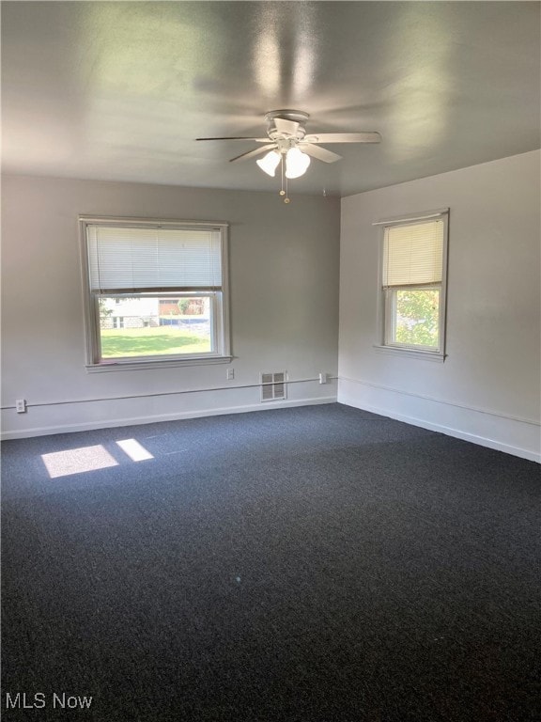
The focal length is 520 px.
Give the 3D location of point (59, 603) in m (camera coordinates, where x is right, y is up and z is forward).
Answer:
(-0.96, -1.11, 2.38)

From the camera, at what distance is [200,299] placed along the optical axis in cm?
563

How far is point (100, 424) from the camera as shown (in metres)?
5.25

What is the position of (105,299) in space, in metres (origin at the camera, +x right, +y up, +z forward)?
(-1.65, 0.62, 5.20)

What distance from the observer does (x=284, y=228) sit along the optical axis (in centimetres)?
592

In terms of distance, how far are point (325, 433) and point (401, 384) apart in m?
1.06

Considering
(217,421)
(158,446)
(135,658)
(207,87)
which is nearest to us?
(135,658)

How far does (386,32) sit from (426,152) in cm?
210

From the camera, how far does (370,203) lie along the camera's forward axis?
5734 mm

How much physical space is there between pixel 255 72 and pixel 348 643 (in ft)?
8.44

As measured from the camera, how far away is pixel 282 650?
207cm

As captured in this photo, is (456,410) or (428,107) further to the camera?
(456,410)

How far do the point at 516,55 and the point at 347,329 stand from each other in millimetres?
4042

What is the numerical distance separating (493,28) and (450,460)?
313 centimetres

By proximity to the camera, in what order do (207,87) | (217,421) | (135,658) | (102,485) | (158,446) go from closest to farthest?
(135,658) → (207,87) → (102,485) → (158,446) → (217,421)

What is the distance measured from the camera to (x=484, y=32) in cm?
212

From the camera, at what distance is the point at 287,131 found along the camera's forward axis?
3096 millimetres

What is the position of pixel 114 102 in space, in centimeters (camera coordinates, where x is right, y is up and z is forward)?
(-86, 142, 286)

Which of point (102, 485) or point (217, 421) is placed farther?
point (217, 421)

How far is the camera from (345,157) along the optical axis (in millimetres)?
4125

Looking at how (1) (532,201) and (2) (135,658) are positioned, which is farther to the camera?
(1) (532,201)

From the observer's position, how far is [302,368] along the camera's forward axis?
6.21 m

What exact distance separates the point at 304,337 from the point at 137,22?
4392 mm
